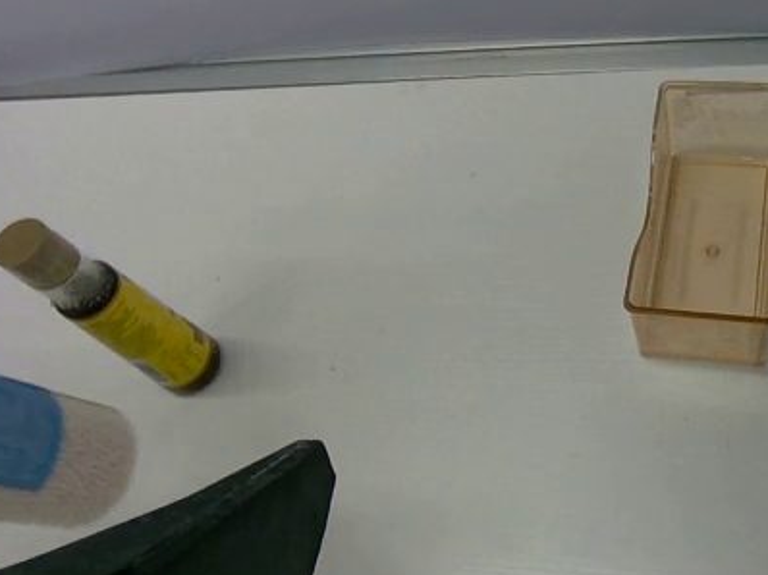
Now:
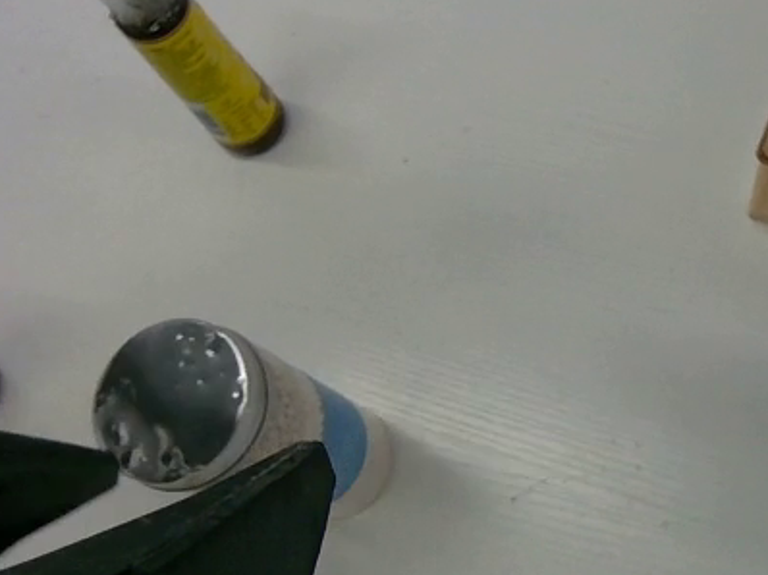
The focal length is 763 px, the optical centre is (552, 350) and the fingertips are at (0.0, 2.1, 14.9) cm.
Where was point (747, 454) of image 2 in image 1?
[684, 569]
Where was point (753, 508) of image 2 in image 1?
out of view
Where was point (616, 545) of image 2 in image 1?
out of view
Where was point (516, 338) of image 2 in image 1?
[455, 509]
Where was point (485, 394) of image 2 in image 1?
[434, 567]
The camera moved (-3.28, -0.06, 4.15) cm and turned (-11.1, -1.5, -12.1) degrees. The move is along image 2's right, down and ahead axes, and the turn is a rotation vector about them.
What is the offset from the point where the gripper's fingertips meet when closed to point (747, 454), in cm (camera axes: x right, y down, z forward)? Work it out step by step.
Same point in image 1: (684, 569)
Lens distortion: small
With the camera's turn undone = (684, 569) rotated by (11.1, 1.5, 12.1) degrees = (667, 441)
Shift in x = 667 - 747 = -80 px
Pixels from centre = 667 - 552 = 115 px
Depth = (focal length * move right - pixels from centre * move ahead) / shift = (763 * (-3.28) - 115 * 4.15) / (-80) = (-2502.64 - 477.25) / (-80) = -2979.89 / (-80) = 37.2 cm
Right of the camera = (x - centre x) * depth / focal length = (747 - 552) * 37.2 / 763 = 9.5 cm
Down from the camera = (y - centre y) * depth / focal length = (454 - 350) * 37.2 / 763 = 5.1 cm
Offset = (right, down, depth) - fingertips = (9.5, 5.1, 37.2) - (0.0, 2.1, 14.9) = (9.5, 3.0, 22.3) cm
Would closing now pinch that exact spot? no
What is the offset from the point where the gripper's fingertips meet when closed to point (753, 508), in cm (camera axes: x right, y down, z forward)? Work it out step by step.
Same point in image 1: out of view, so can't triangulate
Depth by eye ~ 36.2 cm
Right of the camera = (x - centre x) * depth / focal length = (753 - 552) * 36.2 / 763 = 9.5 cm
Down from the camera = (y - centre y) * depth / focal length = (508 - 350) * 36.2 / 763 = 7.5 cm
Offset = (right, down, depth) - fingertips = (9.5, 7.5, 36.2) - (0.0, 2.1, 14.9) = (9.5, 5.4, 21.3) cm
Would closing now pinch that exact spot? no
